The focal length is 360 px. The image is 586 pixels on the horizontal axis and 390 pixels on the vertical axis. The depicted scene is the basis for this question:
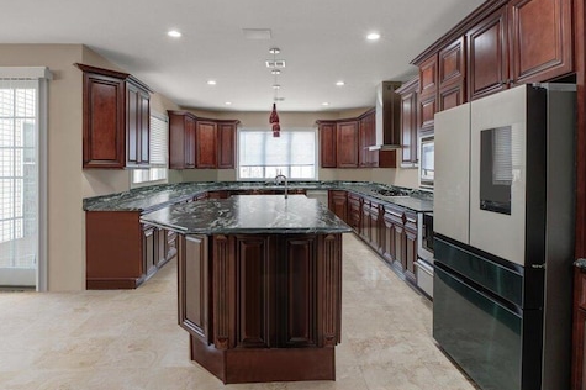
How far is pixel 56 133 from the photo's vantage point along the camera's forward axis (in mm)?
3783

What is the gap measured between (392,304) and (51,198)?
3658mm

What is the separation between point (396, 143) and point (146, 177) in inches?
162

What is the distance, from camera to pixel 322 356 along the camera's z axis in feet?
7.66

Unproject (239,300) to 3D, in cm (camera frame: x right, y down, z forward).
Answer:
(-32, 64, 227)

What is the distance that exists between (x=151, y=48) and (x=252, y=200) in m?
1.97

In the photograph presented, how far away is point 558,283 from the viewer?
1805mm

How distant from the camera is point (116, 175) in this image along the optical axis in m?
4.61

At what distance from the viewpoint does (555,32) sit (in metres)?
1.82

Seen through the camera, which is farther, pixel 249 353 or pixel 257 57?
pixel 257 57

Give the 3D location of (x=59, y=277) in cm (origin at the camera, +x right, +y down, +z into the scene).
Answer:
(-247, 86, 393)

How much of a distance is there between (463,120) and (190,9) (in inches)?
87.8

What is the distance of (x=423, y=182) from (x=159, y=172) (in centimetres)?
482

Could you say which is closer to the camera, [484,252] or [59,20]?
[484,252]

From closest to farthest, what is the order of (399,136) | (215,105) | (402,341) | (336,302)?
1. (336,302)
2. (402,341)
3. (399,136)
4. (215,105)

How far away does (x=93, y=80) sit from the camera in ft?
12.5

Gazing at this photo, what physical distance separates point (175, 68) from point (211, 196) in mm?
2987

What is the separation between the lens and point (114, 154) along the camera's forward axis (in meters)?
4.02

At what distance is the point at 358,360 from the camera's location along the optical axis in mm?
2550

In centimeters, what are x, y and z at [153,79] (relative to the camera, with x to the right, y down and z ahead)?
(-203, -169, 516)

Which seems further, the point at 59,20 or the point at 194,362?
the point at 59,20

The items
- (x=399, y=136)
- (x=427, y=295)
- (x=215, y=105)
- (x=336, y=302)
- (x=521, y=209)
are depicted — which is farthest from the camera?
(x=215, y=105)

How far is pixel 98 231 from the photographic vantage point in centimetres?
395
